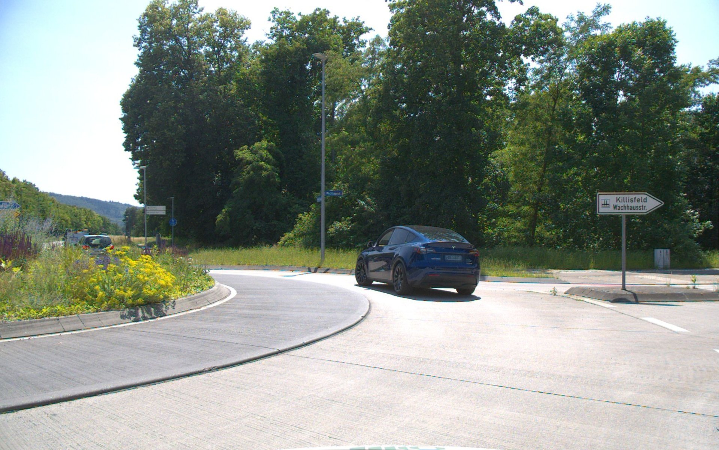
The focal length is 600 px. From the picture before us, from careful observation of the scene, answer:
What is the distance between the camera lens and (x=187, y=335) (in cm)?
791

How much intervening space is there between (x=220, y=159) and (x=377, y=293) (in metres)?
44.4

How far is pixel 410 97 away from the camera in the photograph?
3524 cm

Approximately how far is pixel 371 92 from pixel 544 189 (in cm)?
1225

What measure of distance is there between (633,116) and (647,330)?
81.8 feet

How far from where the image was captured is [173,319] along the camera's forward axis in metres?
9.37

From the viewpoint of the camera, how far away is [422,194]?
116 feet

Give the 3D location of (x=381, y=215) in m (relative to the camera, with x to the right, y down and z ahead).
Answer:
(0.95, -0.35, 35.95)

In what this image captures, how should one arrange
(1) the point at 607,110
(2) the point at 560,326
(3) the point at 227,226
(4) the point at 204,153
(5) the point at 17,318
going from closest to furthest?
(5) the point at 17,318, (2) the point at 560,326, (1) the point at 607,110, (3) the point at 227,226, (4) the point at 204,153

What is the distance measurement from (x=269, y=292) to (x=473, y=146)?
21.7 meters

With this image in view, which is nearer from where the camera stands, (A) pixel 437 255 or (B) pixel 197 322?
(B) pixel 197 322

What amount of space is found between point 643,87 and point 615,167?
408cm

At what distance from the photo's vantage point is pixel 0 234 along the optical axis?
1152 centimetres

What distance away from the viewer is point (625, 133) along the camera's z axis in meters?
30.3

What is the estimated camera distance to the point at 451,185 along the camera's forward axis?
34321mm

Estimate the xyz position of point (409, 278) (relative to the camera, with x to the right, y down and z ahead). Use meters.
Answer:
(1.01, 1.23, 13.70)

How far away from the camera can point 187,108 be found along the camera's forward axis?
5237 cm

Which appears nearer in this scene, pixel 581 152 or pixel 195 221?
pixel 581 152

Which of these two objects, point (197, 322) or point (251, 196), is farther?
point (251, 196)

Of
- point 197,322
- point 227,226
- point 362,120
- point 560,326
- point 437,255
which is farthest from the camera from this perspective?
point 227,226

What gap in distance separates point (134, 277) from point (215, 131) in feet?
161

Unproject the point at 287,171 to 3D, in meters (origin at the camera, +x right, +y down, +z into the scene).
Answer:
(-7.14, -4.38, 55.55)

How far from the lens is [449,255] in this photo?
44.0 ft
